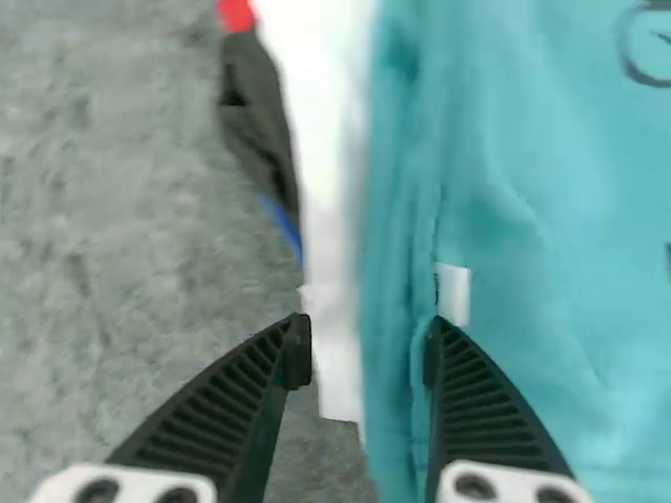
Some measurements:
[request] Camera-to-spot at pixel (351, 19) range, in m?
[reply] About 0.141 meters.
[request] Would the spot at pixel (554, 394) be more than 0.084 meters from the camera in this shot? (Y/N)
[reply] Y.
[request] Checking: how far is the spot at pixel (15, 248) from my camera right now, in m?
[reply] About 0.200 meters.
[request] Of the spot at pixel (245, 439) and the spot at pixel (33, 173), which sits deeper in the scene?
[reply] The spot at pixel (33, 173).
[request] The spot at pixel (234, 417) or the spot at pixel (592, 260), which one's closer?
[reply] The spot at pixel (234, 417).
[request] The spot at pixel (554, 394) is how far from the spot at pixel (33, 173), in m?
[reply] About 0.217 meters.
